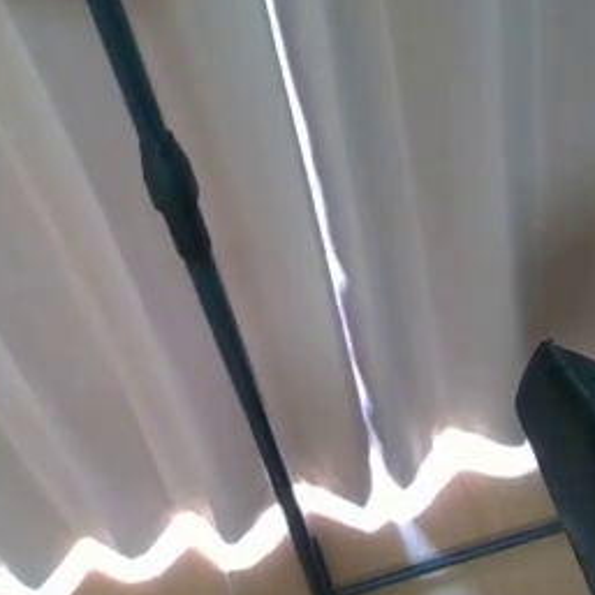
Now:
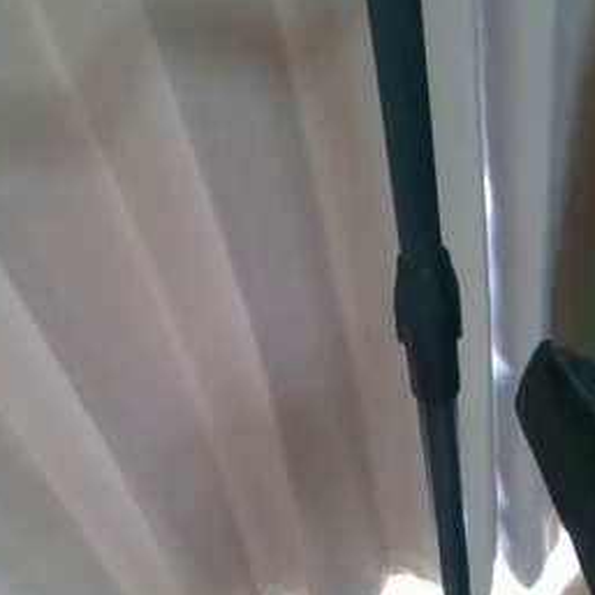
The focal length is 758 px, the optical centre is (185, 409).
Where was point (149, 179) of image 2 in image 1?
[16, 109]
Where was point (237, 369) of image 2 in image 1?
[112, 277]
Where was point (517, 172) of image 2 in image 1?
[318, 101]
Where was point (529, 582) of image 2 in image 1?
[404, 483]
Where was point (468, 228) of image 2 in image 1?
[286, 150]
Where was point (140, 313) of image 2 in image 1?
[24, 227]
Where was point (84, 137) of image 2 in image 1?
out of view
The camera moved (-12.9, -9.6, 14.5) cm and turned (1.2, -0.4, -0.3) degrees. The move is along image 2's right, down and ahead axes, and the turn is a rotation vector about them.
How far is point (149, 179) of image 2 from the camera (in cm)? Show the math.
Same point in image 1: (16, 109)
Lens distortion: small
Without the rotation = (16, 109) rotated by (-1.2, 0.4, 0.3) degrees = (24, 127)
Disparity in x = 24 - 149 = -125 px
Pixels from centre = 24 - 185 = -161 px
Depth = (focal length · move right - pixels from centre · move ahead) / disparity = (758 · (-12.9) - (-161) · 14.5) / (-125) = (-9778.2 - (-2334.5)) / (-125) = -7443.7 / (-125) = 59.5 cm
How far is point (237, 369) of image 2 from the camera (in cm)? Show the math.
Same point in image 1: (112, 277)
Lens distortion: small
Without the rotation = (112, 277) rotated by (-1.2, 0.4, 0.3) degrees = (118, 293)
Disparity in x = 118 - 237 = -119 px
Pixels from centre = 118 - 185 = -67 px
Depth = (focal length · move right - pixels from centre · move ahead) / disparity = (758 · (-12.9) - (-67) · 14.5) / (-119) = (-9778.2 - (-971.5)) / (-119) = -8806.7 / (-119) = 74.0 cm
